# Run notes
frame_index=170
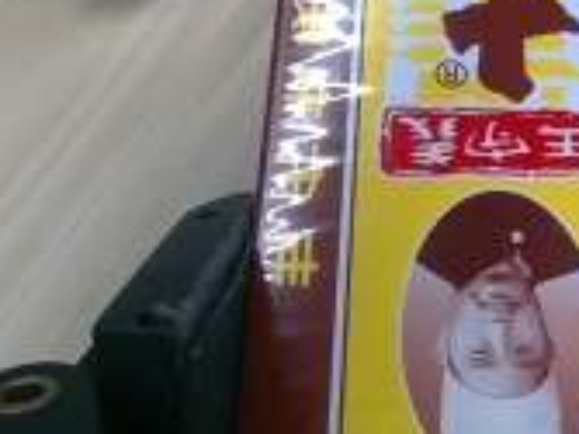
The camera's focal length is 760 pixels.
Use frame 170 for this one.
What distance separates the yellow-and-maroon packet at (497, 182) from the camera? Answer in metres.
Measured from the camera, the yellow-and-maroon packet at (497, 182) is 0.079 m away.
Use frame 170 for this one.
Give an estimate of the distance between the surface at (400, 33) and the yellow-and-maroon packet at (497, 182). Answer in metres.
Taking depth into account, the surface at (400, 33) and the yellow-and-maroon packet at (497, 182) are 0.022 m apart.
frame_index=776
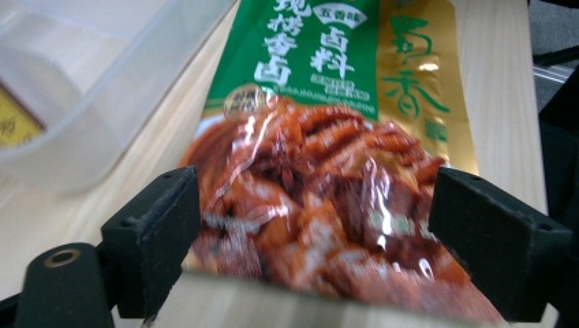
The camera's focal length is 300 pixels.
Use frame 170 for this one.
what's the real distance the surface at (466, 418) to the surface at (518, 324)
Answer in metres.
A string stretched from the surface at (466, 418) to the surface at (518, 324) would measure 0.011 m.
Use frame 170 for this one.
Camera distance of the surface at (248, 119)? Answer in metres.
The surface at (248, 119) sits 0.187 m from the camera.
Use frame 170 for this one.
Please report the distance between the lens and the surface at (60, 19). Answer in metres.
The camera sees the surface at (60, 19) at a depth of 0.206 m.
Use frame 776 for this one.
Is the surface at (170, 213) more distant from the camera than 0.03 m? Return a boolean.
True
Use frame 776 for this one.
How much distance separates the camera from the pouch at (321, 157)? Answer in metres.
The pouch at (321, 157) lies at roughly 0.153 m from the camera.
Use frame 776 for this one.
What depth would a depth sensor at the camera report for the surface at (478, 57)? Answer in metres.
Looking through the camera, the surface at (478, 57) is about 0.219 m away.
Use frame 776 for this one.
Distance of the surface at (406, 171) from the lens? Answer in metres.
The camera sees the surface at (406, 171) at a depth of 0.154 m.
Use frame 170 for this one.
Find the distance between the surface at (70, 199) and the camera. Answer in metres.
The estimated depth of the surface at (70, 199) from the camera is 0.179 m.
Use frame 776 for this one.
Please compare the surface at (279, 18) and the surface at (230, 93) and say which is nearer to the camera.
Between the surface at (230, 93) and the surface at (279, 18), the nearer to the camera turns out to be the surface at (230, 93).
